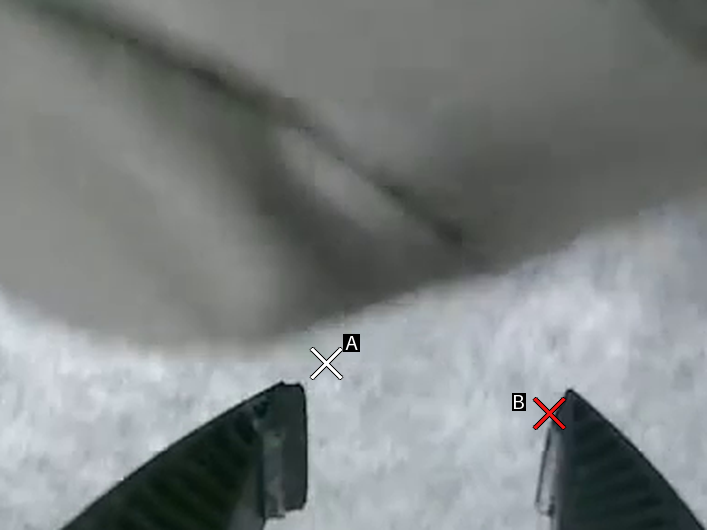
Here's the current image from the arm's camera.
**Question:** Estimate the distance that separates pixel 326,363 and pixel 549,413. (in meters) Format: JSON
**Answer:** {"value_m": 0.044}

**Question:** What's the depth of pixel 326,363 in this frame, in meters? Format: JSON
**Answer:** {"value_m": 0.160}

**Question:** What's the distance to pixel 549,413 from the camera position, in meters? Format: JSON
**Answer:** {"value_m": 0.161}

